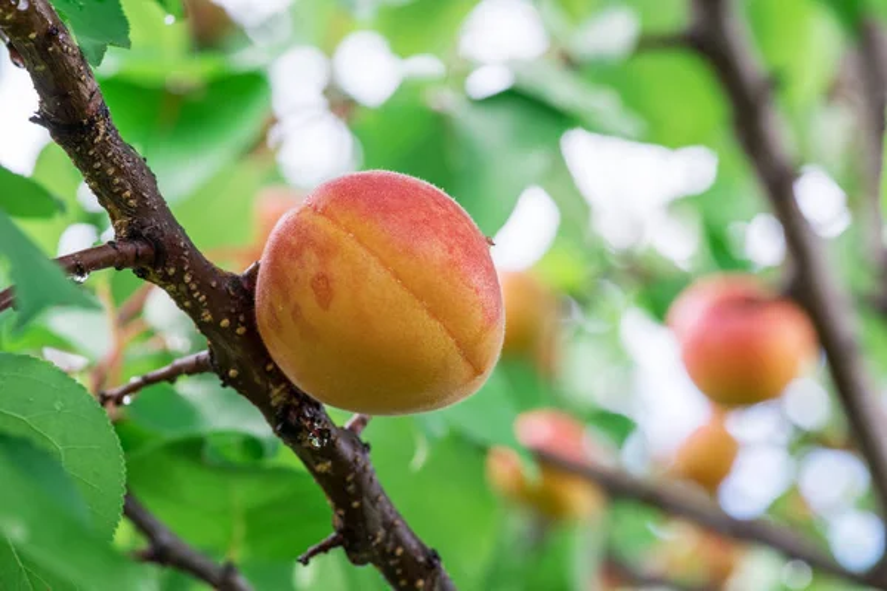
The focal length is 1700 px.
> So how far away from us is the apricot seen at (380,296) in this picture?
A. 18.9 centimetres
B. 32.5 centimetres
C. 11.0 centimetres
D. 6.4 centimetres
B
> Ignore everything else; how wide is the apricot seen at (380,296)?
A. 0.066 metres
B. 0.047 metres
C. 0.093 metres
B
